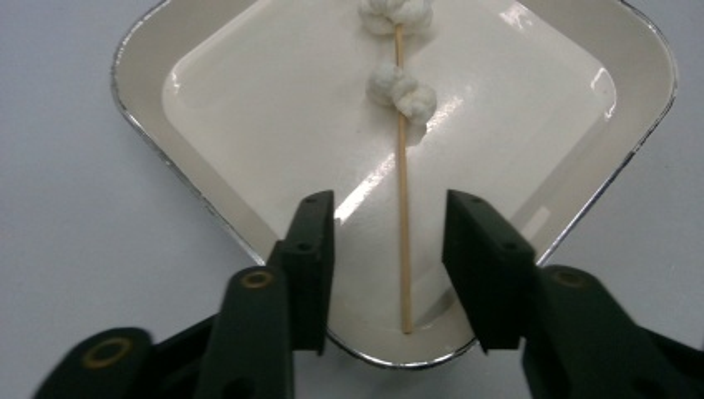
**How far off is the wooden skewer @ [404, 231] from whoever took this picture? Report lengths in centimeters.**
I'd estimate 12.0 cm.

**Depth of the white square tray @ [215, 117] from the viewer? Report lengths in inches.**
Somewhere near 5.2 in.

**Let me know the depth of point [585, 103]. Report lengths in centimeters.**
Maybe 13.5 cm.

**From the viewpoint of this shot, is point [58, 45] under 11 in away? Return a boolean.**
True

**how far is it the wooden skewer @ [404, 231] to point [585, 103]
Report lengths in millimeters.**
It comes to 86 mm.

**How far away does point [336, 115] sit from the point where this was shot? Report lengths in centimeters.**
Roughly 13.2 cm from the viewpoint.

